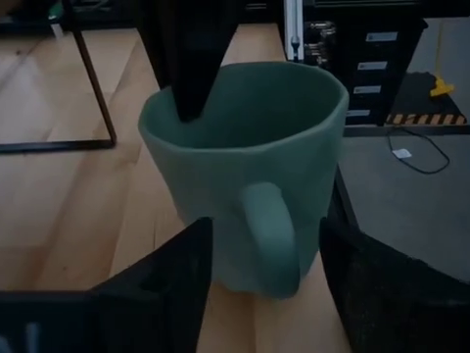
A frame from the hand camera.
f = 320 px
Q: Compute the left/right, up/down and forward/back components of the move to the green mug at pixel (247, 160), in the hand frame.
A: Left by 0 inches, then up by 1 inch, then back by 0 inches.
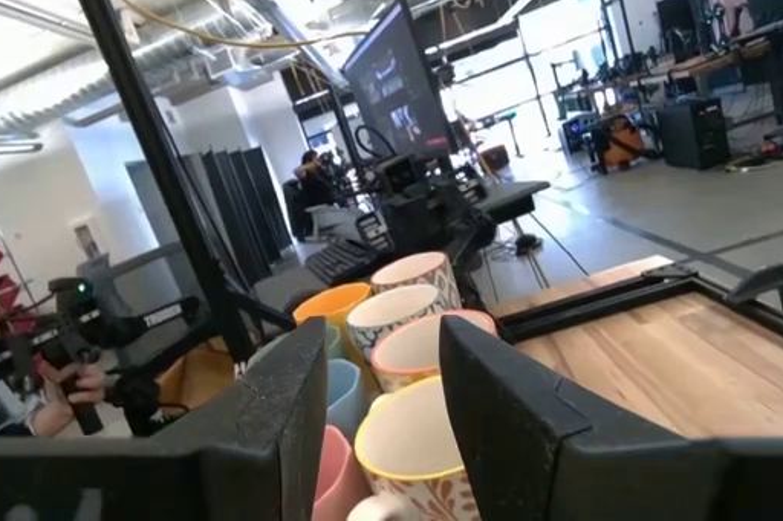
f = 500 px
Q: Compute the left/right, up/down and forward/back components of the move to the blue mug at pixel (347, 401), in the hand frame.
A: Left by 0 inches, then down by 6 inches, then forward by 6 inches.
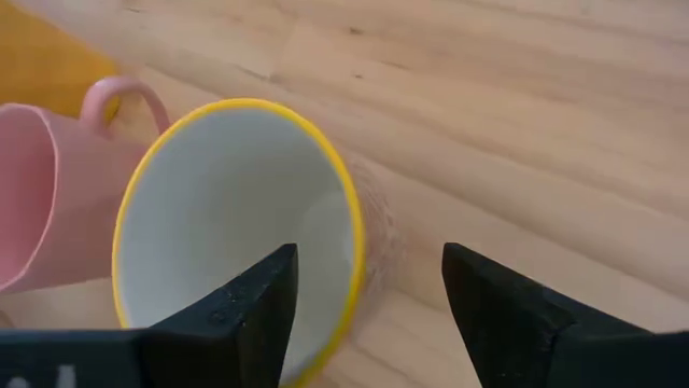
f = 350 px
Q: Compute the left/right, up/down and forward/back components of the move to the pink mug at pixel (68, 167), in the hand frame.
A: Left by 5 inches, then up by 1 inch, then forward by 2 inches.
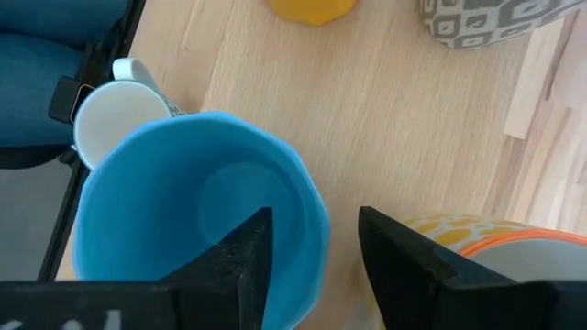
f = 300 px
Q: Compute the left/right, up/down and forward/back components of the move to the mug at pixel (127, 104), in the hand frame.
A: Left by 6 inches, then up by 1 inch, then forward by 6 inches.
